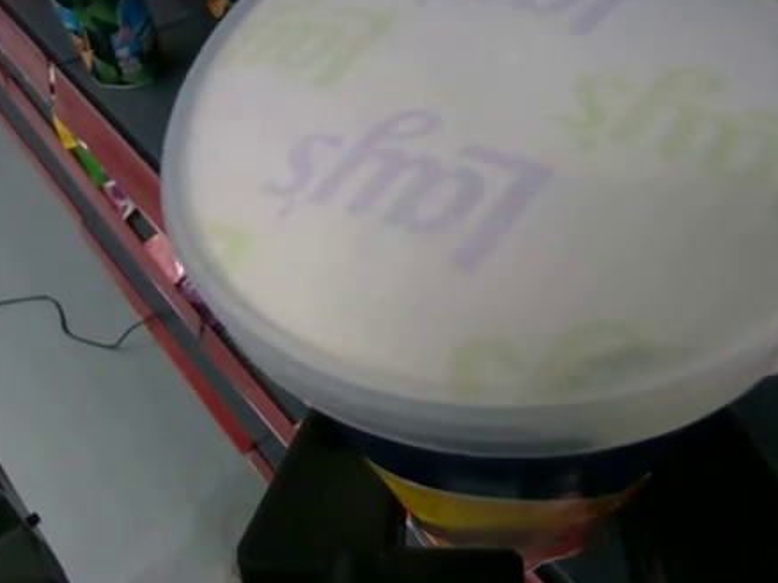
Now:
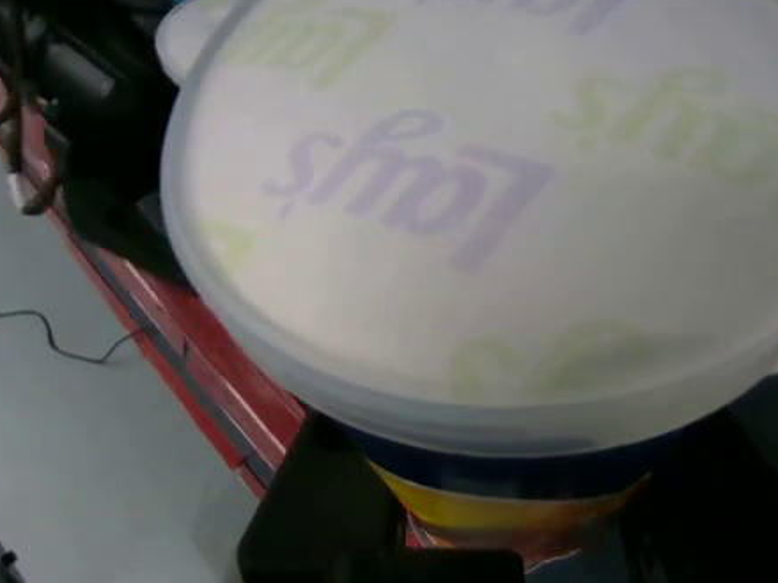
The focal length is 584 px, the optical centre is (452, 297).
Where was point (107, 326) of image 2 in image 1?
[119, 312]
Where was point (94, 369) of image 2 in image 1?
[107, 355]
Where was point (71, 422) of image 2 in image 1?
[84, 406]
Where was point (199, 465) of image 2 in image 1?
[209, 450]
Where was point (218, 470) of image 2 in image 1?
[228, 456]
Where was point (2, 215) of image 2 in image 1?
[18, 202]
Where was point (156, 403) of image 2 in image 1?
[168, 388]
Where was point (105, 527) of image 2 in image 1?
[116, 509]
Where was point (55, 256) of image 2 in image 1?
[70, 243]
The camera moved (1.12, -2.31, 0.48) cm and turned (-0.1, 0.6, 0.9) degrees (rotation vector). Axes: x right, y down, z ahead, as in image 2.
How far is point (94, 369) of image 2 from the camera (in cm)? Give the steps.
Match in image 1: (107, 355)
Lens distortion: small
With the camera's turn undone = (107, 355) rotated by (0.1, -0.6, -0.9) degrees = (100, 360)
Disparity in y = 360 - 369 = -9 px, too small to triangulate
Depth by eye ≈ 135.4 cm
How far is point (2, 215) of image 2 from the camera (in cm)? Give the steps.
Match in image 1: (18, 202)
Lens distortion: small
With the camera's turn undone = (18, 202) rotated by (0.1, -0.6, -0.9) degrees = (7, 207)
Disparity in y = 207 - 215 = -8 px, too small to triangulate
Depth by eye ≈ 160.8 cm
